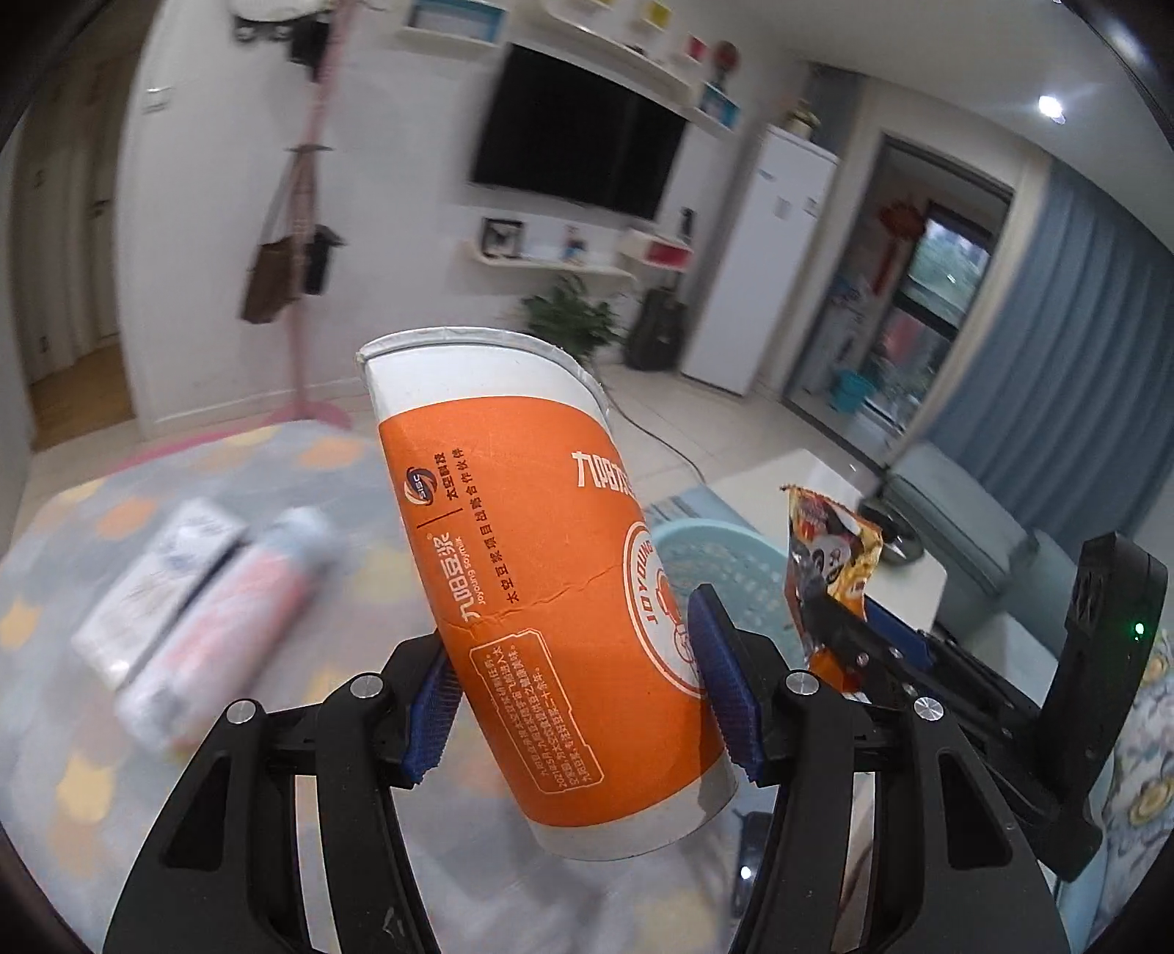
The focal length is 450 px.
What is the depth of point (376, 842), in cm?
4.0
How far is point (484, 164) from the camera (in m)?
1.35
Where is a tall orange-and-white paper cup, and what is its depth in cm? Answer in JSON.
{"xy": [544, 588], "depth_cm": 8.8}
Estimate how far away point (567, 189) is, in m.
1.63
